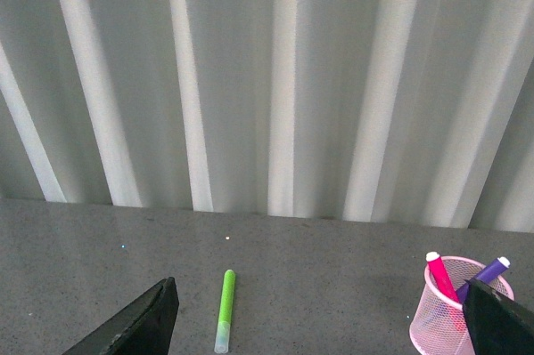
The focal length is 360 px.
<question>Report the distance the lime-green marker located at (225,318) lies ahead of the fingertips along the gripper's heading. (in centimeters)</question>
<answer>24.3 cm</answer>
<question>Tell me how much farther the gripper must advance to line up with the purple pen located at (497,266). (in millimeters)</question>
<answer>224 mm</answer>
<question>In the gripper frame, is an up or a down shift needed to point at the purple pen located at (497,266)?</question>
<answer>down</answer>
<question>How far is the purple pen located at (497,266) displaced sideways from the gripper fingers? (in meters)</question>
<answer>right by 0.219 m</answer>
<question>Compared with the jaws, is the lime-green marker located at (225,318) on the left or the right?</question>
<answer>left</answer>
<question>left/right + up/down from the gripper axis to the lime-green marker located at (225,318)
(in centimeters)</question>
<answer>left by 8.3 cm, then down by 25.8 cm</answer>
